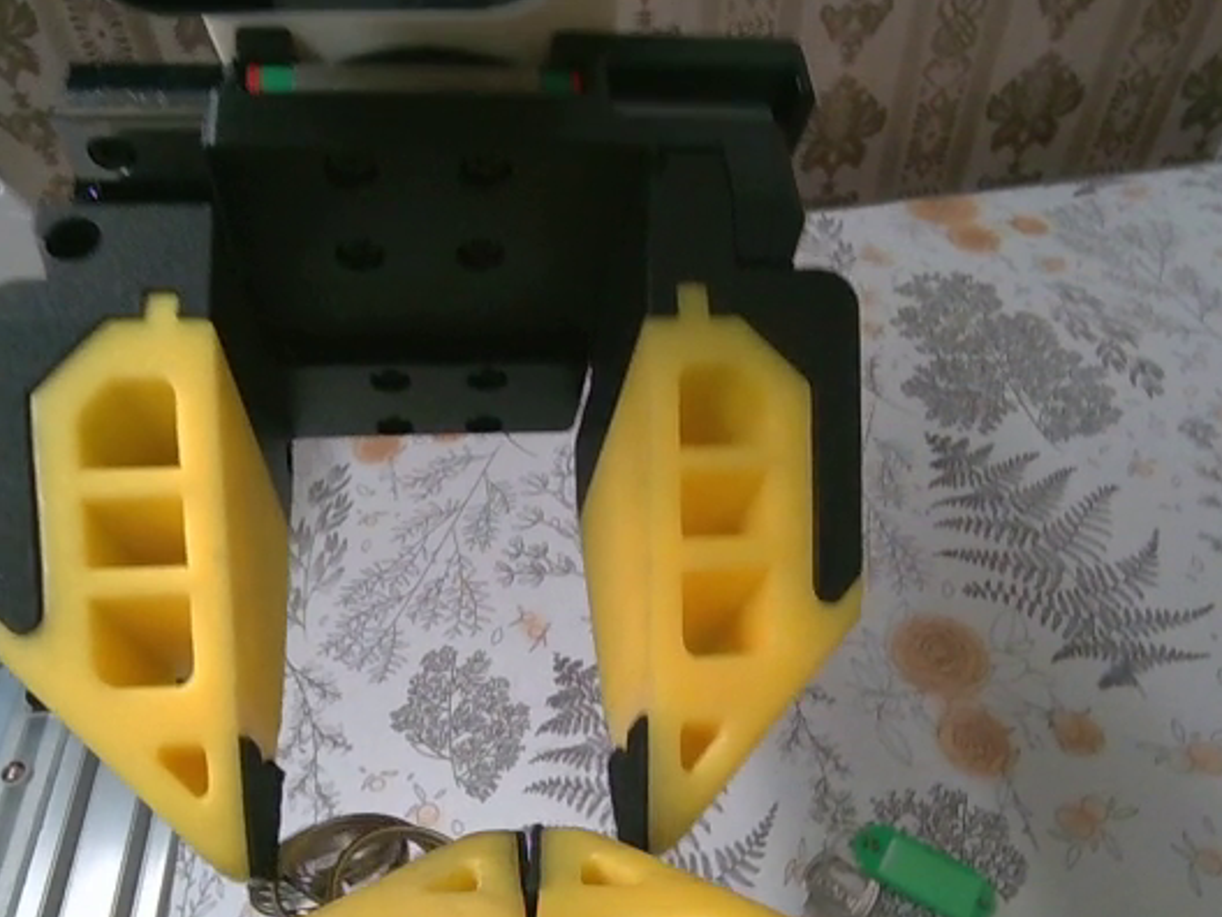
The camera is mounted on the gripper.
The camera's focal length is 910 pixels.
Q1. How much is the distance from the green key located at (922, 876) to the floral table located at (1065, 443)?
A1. 252 mm

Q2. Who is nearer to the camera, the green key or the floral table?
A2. the green key

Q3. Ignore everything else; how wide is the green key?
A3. 22 mm

